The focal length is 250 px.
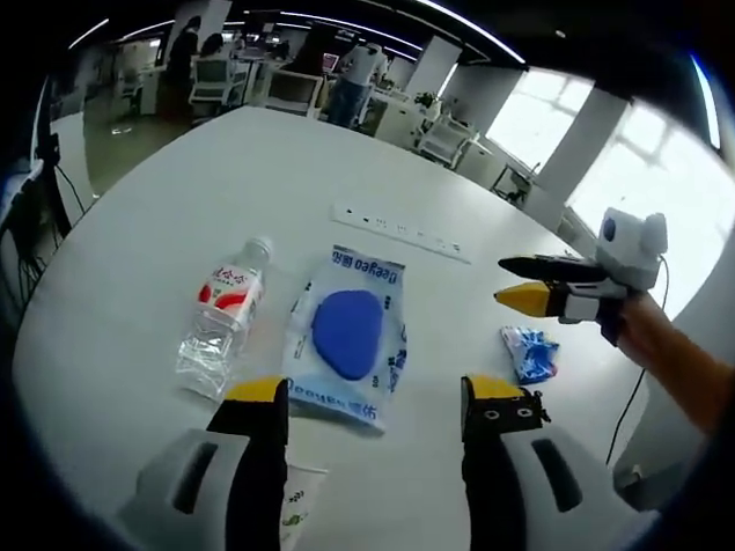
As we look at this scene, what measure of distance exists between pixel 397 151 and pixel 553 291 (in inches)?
32.20

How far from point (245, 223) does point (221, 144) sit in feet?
1.051

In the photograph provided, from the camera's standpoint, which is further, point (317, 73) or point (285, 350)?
point (317, 73)

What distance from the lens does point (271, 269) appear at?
283mm

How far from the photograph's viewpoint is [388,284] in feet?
1.044

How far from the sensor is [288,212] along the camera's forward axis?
0.363m

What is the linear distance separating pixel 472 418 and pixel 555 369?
428 mm

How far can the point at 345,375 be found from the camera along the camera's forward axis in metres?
0.223

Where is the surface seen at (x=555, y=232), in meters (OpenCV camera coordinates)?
(1.253, -0.288, 1.259)

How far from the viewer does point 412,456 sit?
0.192m

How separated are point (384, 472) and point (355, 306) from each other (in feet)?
0.610

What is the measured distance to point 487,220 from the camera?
0.690 metres

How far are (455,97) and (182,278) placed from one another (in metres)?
6.602

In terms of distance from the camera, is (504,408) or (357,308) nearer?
(504,408)

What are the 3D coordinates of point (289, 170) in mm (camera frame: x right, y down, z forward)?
(-161, -214, 451)

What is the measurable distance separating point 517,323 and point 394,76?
21.100 feet

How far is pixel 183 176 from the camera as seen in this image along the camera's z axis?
327 millimetres

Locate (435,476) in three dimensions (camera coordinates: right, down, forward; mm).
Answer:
(68, 208, 180)

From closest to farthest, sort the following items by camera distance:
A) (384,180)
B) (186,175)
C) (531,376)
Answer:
(531,376) → (186,175) → (384,180)

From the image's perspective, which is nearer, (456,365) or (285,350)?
(285,350)

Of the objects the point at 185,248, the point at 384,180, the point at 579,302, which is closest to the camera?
the point at 579,302

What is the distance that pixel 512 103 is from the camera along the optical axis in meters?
2.870

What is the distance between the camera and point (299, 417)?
18.7 centimetres
